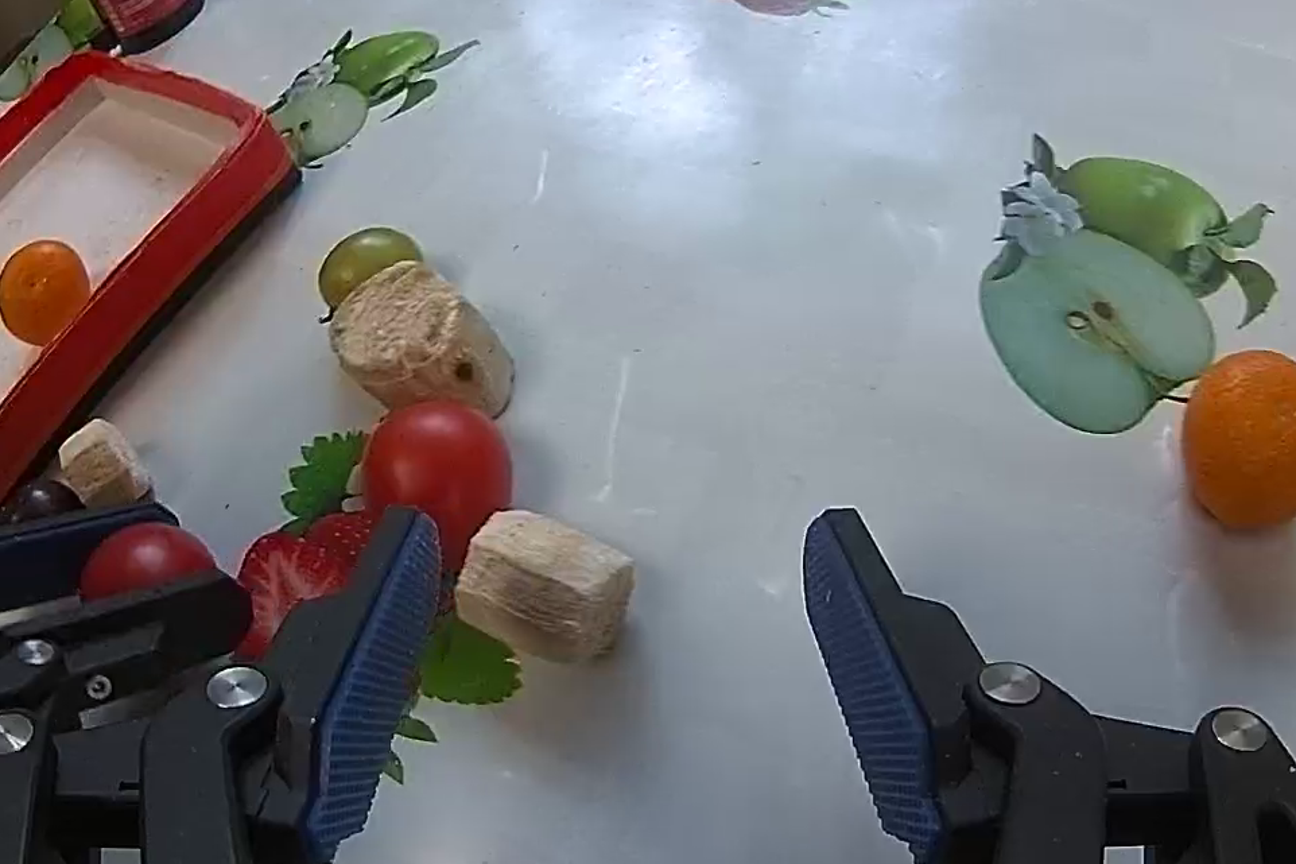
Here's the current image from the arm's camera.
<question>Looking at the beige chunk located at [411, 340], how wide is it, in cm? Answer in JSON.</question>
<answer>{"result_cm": 2.9}</answer>
